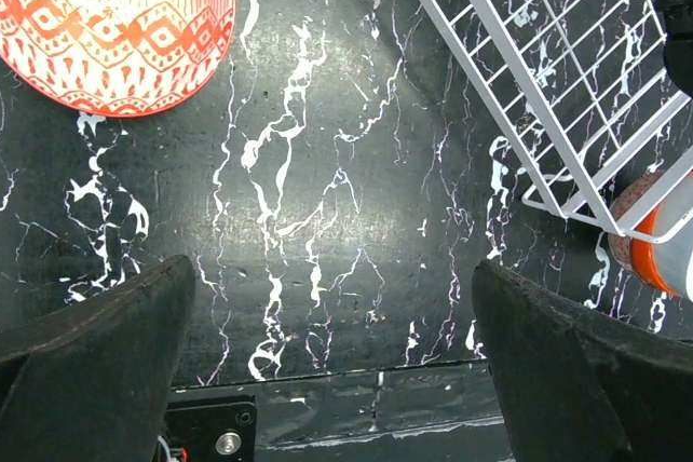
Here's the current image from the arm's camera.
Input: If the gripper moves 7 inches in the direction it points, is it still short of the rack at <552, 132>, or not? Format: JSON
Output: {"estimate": false}
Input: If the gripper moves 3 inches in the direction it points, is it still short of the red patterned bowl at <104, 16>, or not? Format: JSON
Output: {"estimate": true}
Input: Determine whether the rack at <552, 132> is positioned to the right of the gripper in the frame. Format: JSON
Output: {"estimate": true}
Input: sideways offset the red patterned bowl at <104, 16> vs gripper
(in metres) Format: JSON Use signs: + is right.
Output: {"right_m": -0.131}
